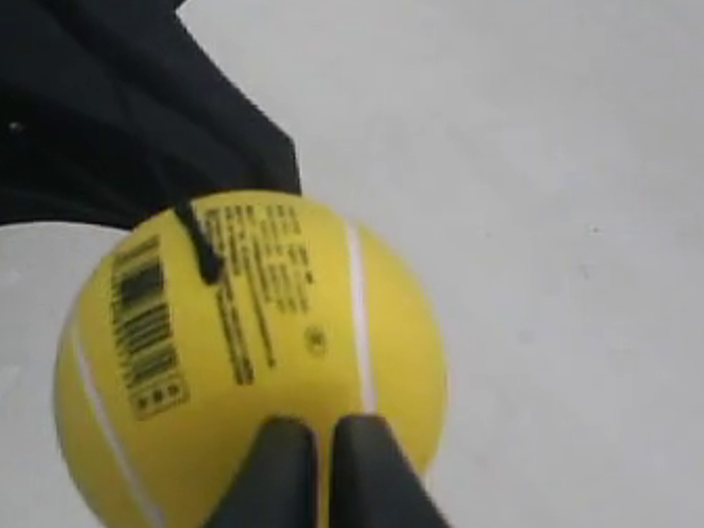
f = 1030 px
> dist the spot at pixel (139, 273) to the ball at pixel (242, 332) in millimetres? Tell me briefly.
Approximately 19 millimeters.
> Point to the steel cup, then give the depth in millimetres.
This photo doesn't show any steel cup.
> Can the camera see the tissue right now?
No
